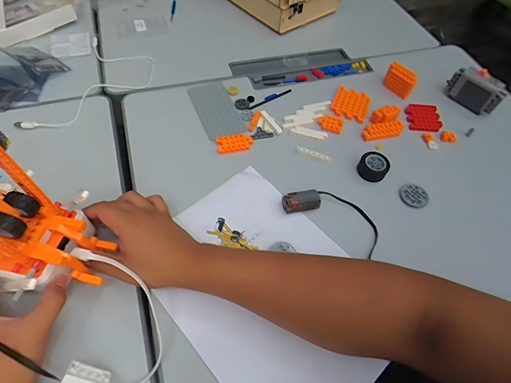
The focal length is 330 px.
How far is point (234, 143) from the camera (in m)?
0.510
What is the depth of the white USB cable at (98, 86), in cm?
57.0
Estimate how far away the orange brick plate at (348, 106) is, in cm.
58.2
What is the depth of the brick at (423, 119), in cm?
57.6
